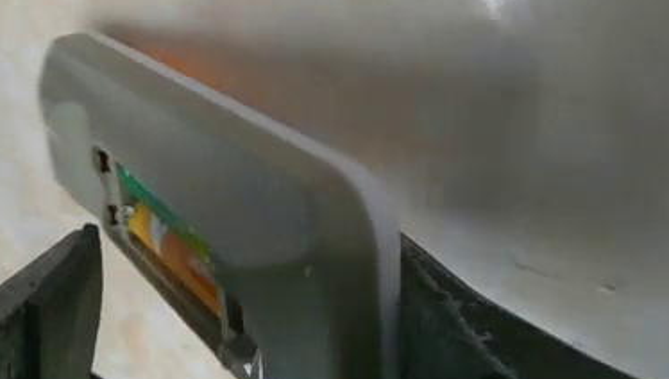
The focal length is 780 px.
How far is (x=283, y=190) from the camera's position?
117 millimetres

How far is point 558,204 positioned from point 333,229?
0.146 ft

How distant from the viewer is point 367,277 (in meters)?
0.114

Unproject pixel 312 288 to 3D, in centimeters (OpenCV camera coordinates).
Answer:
(-0.4, 1.5, 11.6)

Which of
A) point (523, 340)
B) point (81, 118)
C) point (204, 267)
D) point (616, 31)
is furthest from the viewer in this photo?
point (81, 118)

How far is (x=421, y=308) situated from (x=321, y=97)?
0.203 feet

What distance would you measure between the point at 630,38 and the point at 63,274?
3.56 inches

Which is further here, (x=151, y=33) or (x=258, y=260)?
(x=151, y=33)

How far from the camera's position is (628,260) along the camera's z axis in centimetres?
13.2

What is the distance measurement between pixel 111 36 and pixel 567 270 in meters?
0.128

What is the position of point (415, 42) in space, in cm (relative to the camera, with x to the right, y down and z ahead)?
(1.4, -2.7, 14.0)

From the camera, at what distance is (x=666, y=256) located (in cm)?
12.7

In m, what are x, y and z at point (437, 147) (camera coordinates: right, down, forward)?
(0.019, -0.008, 0.147)

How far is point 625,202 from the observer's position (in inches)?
5.03

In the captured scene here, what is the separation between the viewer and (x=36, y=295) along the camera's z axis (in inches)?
4.03

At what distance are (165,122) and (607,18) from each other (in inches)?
3.06

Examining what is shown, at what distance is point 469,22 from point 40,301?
8.1 centimetres

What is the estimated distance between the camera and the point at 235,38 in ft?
0.557

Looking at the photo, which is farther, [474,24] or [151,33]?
[151,33]

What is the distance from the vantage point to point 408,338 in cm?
11.9

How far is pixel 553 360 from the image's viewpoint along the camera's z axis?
91 millimetres

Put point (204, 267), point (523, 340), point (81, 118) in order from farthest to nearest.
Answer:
point (81, 118) > point (204, 267) > point (523, 340)

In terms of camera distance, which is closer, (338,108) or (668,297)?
(668,297)
